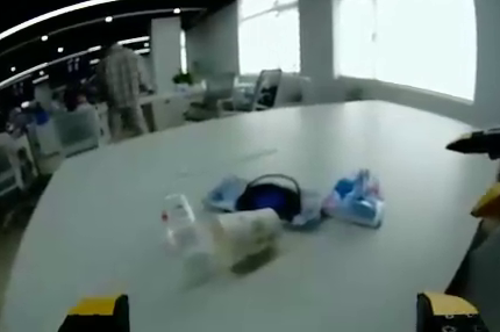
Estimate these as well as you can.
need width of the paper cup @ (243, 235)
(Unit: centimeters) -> around 5.7 cm
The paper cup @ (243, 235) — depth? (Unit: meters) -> around 0.299 m
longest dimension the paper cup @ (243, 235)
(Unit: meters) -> around 0.091 m
